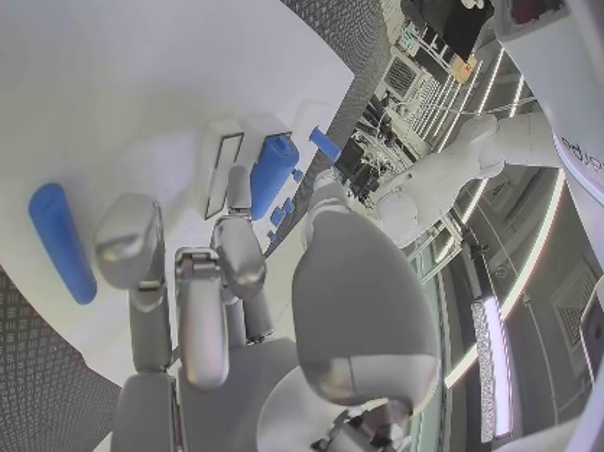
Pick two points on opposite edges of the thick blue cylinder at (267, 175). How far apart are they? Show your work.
Actual size ≈ 2.4 cm
Opposite edges: (253, 167), (282, 184)
Size in pixels = √((282 − 253)² + (184 − 167)²) = 34 px
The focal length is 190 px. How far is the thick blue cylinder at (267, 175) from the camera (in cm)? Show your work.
Distance = focal length × actual size ÷ size in pixels = 190 × 2.4 ÷ 34 = 13.4 cm
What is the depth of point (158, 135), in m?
0.075
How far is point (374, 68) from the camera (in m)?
0.361
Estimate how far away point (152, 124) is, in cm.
7.0
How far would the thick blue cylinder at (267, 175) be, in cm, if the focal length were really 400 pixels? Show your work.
Distance = focal length × actual size ÷ size in pixels = 400 × 2.4 ÷ 34 = 28.2 cm
